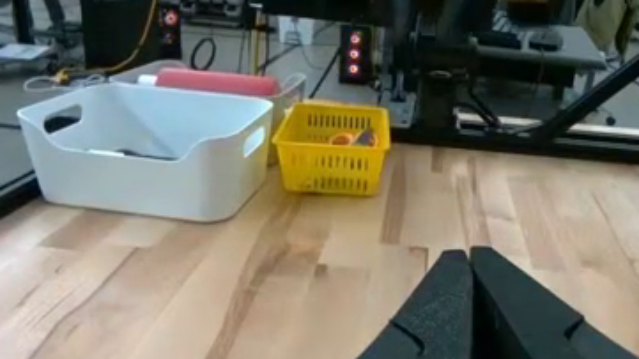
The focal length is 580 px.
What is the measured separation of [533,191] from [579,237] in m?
0.106

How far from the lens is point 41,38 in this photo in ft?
13.423

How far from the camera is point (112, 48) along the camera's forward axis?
3.829 m

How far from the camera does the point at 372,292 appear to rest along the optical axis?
42.6 centimetres

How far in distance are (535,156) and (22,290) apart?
568 millimetres

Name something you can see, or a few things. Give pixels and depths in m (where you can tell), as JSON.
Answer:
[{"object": "yellow basket", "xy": [331, 147], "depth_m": 0.562}, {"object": "white bin", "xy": [149, 151]}]

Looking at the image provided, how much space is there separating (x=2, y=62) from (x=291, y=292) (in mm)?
4028

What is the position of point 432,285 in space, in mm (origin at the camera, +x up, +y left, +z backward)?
(-16, -18, -87)

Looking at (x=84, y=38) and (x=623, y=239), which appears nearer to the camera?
(x=623, y=239)

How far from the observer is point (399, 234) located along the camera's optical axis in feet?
1.673

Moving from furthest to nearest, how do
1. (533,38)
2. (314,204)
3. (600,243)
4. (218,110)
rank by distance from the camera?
1. (533,38)
2. (218,110)
3. (314,204)
4. (600,243)

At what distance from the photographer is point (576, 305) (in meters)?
0.407

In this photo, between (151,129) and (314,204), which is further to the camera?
(151,129)

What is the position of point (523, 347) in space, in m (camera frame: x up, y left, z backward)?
(-0.020, -0.024, -0.065)

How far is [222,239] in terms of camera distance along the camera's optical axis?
502 mm

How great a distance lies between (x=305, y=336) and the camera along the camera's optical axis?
14.93 inches

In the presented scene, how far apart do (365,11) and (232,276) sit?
0.757ft

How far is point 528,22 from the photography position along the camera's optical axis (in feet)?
1.382
